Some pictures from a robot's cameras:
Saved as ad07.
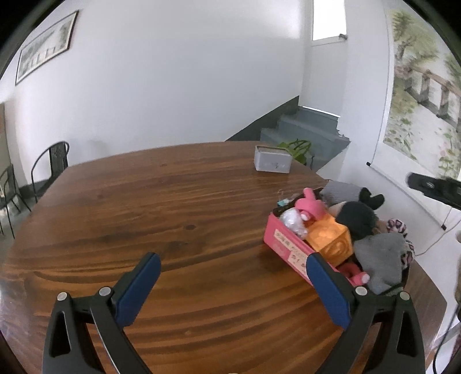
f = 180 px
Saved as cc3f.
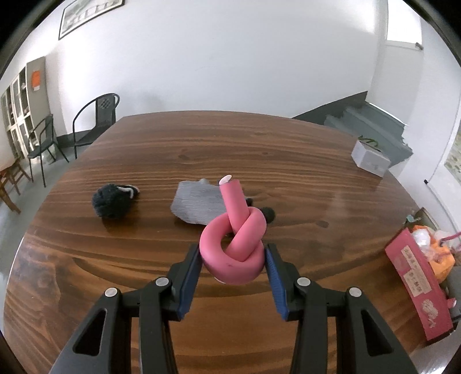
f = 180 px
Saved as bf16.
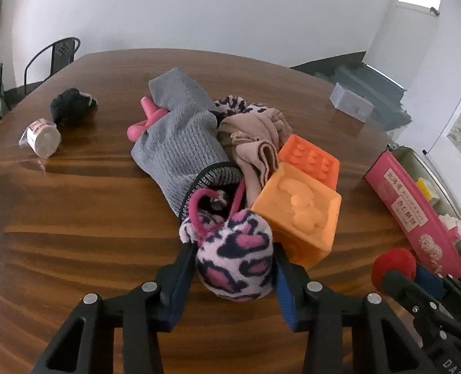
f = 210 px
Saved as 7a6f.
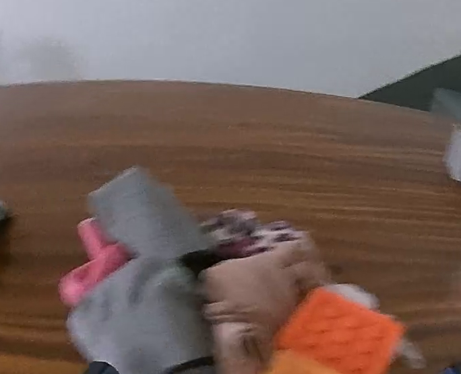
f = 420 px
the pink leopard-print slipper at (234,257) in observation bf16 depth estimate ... 9.1 cm
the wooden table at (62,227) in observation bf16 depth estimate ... 12.3 cm
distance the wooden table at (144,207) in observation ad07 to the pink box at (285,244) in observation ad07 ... 28.8 cm
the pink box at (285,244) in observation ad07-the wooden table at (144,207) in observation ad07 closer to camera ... the pink box
